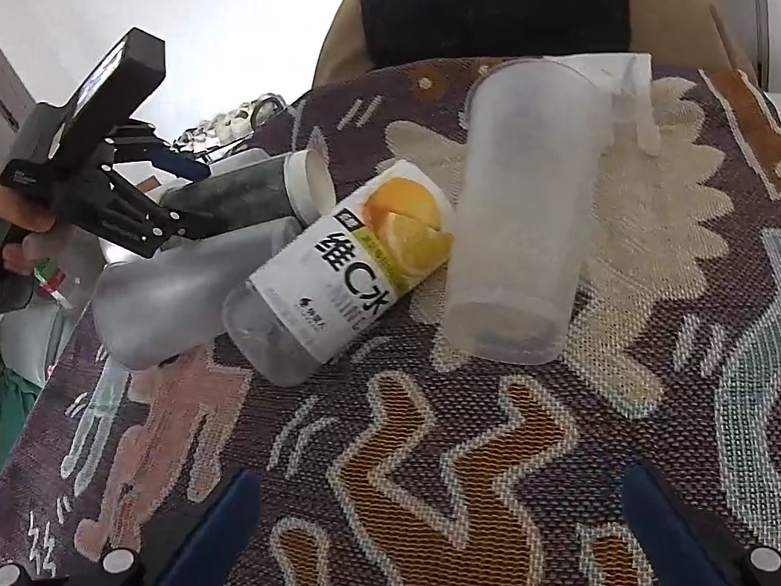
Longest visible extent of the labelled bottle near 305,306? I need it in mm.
Roughly 130 millimetres
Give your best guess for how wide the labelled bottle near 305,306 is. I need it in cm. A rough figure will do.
Roughly 6 centimetres
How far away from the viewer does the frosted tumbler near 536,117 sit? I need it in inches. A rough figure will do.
Roughly 8 inches
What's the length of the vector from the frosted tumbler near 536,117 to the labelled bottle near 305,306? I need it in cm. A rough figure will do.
Roughly 15 centimetres
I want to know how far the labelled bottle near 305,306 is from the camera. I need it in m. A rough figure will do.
Roughly 0.21 metres
